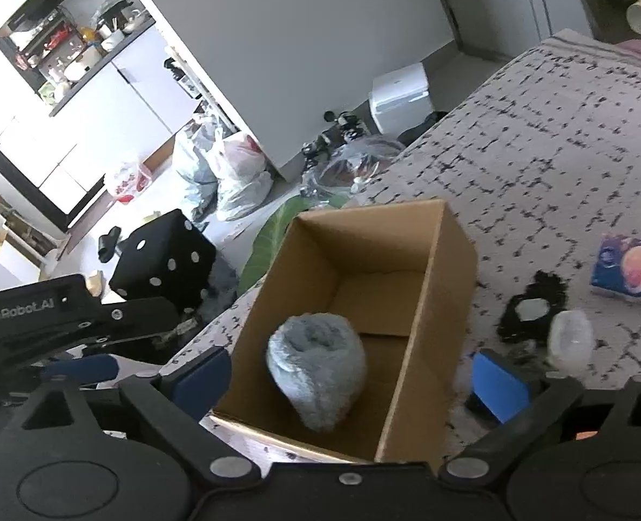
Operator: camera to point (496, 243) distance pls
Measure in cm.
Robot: 35.7 cm from the camera.
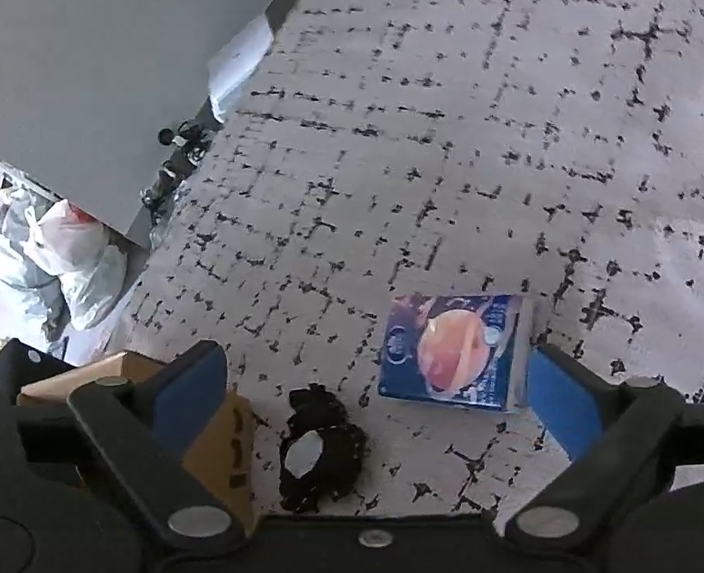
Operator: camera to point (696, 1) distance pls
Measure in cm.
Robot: 25.3 cm from the camera.
